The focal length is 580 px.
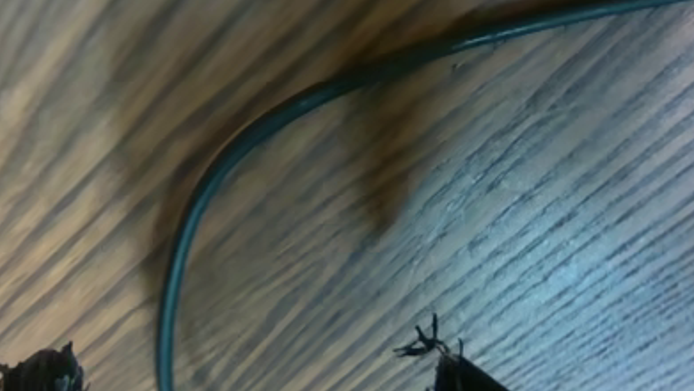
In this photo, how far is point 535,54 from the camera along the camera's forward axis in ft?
0.337

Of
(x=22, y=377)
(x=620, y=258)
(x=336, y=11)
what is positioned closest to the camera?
(x=22, y=377)

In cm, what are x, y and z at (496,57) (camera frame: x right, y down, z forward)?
(2.5, -2.4, 10.3)

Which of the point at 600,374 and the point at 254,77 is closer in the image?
the point at 254,77

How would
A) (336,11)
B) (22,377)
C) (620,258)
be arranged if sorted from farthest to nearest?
(620,258) > (336,11) > (22,377)

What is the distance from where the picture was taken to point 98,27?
0.333 feet

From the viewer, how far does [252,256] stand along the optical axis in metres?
0.124

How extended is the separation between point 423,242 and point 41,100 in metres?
0.083

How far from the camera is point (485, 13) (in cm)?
10.0

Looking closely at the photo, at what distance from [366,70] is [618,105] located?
0.044 meters

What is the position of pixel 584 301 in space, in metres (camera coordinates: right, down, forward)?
(0.047, 0.021, 0.125)

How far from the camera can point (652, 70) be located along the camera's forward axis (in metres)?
0.104

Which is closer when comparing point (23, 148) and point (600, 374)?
point (23, 148)

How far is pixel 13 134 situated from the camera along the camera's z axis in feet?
0.367

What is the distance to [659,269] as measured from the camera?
12.1cm

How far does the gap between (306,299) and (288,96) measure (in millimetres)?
46

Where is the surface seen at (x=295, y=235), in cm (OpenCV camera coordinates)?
(-1.1, 0.8, 12.1)

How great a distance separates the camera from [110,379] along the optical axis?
142 mm

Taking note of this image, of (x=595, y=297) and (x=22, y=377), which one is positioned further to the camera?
(x=595, y=297)

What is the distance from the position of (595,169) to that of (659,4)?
0.098ft

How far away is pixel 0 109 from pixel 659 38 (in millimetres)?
123

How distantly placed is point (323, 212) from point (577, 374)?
6.7cm

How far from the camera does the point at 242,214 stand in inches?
4.68
